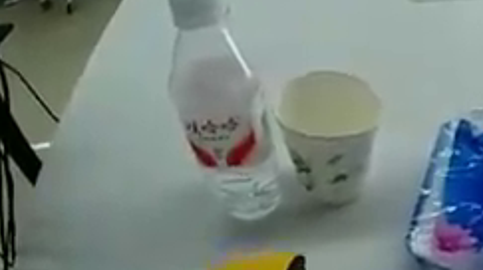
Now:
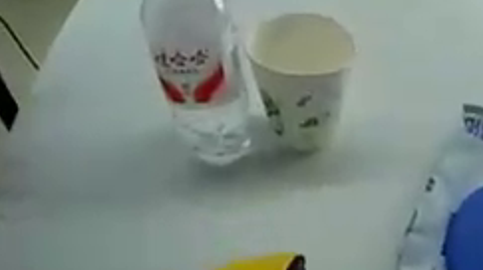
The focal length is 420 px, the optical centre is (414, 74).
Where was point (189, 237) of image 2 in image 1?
out of view
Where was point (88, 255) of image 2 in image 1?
out of view
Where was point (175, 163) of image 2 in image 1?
[208, 220]
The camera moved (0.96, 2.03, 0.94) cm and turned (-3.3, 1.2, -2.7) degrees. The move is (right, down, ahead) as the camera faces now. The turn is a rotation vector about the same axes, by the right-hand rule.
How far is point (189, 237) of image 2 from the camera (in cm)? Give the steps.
In image 1: out of view, so can't triangulate
Depth ~ 22.6 cm
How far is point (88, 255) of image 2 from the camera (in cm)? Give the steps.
In image 1: out of view, so can't triangulate
Depth ~ 19.5 cm
